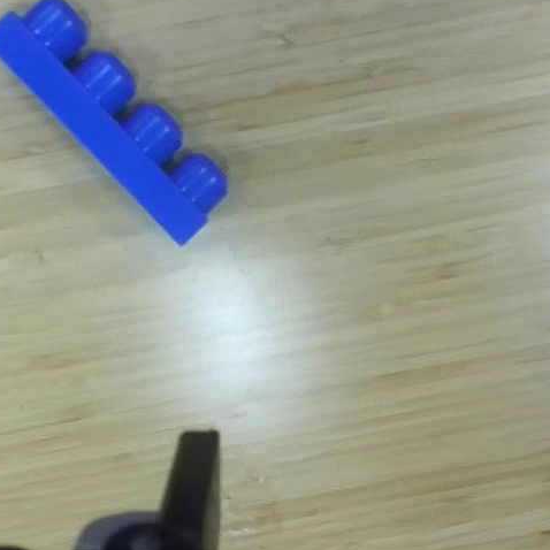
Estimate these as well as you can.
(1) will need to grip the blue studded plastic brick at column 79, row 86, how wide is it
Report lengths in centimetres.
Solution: Close to 3.6 centimetres.
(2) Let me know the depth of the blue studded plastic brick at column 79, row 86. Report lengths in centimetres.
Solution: 38.2 centimetres.
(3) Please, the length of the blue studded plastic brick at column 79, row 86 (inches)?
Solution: I make the blue studded plastic brick at column 79, row 86 about 4.7 inches.
